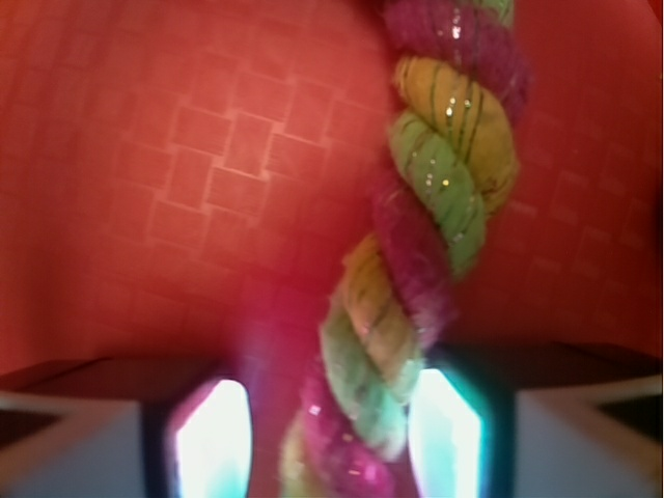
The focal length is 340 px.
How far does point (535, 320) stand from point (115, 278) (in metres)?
0.08

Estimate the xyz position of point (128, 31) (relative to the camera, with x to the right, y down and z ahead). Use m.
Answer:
(-0.033, -0.039, 0.056)

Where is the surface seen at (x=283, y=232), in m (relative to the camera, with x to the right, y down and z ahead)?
(-0.006, -0.004, 0.060)

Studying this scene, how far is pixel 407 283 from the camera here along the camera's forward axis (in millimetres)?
52

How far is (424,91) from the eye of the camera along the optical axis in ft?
0.16

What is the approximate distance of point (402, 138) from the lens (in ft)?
0.17

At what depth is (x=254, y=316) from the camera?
62mm

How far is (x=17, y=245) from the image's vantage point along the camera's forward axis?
6.0 cm

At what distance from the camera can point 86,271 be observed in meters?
0.06

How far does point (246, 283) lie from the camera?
0.06 m

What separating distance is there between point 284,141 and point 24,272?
2.16 inches

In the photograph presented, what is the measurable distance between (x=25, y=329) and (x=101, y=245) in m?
0.02

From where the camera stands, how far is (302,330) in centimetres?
6.2

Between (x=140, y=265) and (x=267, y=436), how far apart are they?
4.0cm

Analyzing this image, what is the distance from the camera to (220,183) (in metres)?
0.06

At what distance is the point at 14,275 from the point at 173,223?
34 millimetres

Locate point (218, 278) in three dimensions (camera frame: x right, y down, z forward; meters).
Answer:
(-0.017, 0.004, 0.061)

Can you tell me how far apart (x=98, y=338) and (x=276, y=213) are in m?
0.04
